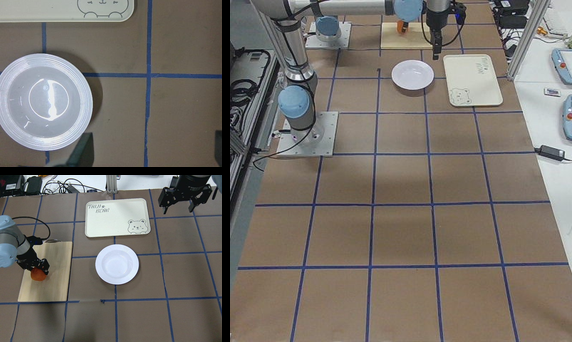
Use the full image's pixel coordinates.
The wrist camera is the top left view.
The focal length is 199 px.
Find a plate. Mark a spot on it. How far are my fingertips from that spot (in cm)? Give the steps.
Where the fingertips would meet: pixel (152, 135), depth: about 16.0 cm
Plate: pixel (8, 107), depth: about 45.5 cm
Ahead = object depth - fingertip depth = 45.5 - 16.0 = 29.5 cm
Right of the fingertips: about -30.8 cm
Down from the fingertips: about 4.2 cm
Distance = sqrt(ahead^2 + right^2 + down^2) = sqrt(29.5^2 + (-30.8)^2 + 4.2^2) = 42.9 cm
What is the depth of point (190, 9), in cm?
45.8
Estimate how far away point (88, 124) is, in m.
0.463
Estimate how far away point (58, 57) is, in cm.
43.6
